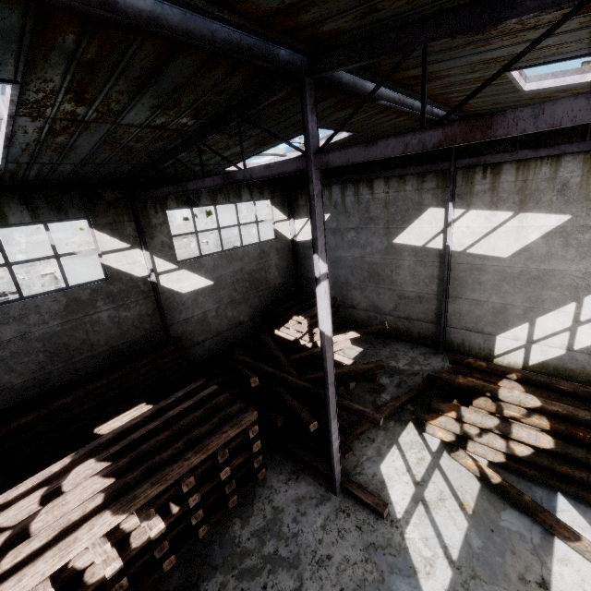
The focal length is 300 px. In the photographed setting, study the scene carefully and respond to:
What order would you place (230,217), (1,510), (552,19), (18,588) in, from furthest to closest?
(230,217), (1,510), (18,588), (552,19)

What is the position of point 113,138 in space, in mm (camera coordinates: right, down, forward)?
(-3727, -3218, 6039)

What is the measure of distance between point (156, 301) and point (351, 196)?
9286 millimetres

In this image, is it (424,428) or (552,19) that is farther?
(424,428)

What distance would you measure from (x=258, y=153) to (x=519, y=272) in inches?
375

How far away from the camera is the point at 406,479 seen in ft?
23.8

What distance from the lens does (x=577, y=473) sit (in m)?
6.34

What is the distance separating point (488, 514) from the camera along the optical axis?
6.32 metres

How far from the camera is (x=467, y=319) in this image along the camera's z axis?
37.7ft

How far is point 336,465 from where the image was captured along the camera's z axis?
683 centimetres

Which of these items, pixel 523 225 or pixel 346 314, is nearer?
pixel 523 225

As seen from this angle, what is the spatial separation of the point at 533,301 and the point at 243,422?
10072 millimetres

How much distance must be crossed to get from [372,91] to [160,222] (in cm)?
926

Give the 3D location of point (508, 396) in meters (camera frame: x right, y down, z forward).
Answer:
(5.20, 2.47, 7.21)

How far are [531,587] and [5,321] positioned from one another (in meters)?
13.3

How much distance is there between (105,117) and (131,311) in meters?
7.14

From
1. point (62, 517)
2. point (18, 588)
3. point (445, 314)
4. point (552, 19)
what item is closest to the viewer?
point (552, 19)

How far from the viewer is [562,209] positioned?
8766 millimetres

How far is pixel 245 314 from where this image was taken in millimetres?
14555

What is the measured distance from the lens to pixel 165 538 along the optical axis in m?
5.66

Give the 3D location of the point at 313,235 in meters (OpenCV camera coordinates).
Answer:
(0.31, -1.03, 5.13)

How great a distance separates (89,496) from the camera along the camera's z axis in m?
5.62

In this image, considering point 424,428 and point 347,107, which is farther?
point 424,428
